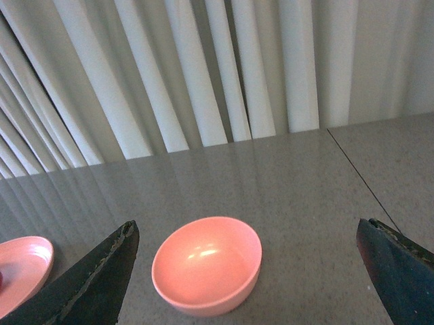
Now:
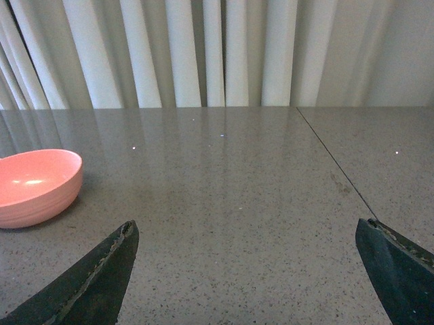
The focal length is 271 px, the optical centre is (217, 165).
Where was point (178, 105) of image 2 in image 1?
[205, 145]
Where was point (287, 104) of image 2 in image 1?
[316, 127]
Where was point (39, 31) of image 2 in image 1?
[69, 98]
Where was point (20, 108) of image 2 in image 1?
[62, 168]
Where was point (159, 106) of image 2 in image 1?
[187, 148]
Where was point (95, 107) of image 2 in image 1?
[127, 158]
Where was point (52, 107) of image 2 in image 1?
[89, 164]
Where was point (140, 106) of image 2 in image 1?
[168, 151]
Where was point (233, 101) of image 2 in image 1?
[259, 132]
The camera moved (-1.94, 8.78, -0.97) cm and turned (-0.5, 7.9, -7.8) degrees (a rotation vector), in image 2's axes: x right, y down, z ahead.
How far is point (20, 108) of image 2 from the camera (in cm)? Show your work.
Match in image 1: (62, 168)
Lens distortion: small
With the camera's turn undone = (62, 168) rotated by (0.5, -7.9, 7.8) degrees = (9, 140)
Shift in y = 140 − 108 = 32 px
Pixels from centre = 140 − 165 = -25 px
Depth = (focal length × move down − pixels from centre × move ahead) ÷ shift = (271 × 8.78 − (-25) × (-0.97)) ÷ 32 = (2379.38 − 24.25) ÷ 32 = 2355.13 ÷ 32 = 73.6 cm
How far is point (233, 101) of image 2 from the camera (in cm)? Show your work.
Match in image 1: (259, 132)
Lens distortion: small
With the camera's turn undone = (259, 132) rotated by (0.5, -7.9, 7.8) degrees = (226, 133)
Shift in y = 133 − 101 = 32 px
Pixels from centre = 133 − 165 = -32 px
Depth = (focal length × move down − pixels from centre × move ahead) ÷ shift = (271 × 8.78 − (-32) × (-0.97)) ÷ 32 = (2379.38 − 31.04) ÷ 32 = 2348.34 ÷ 32 = 73.4 cm
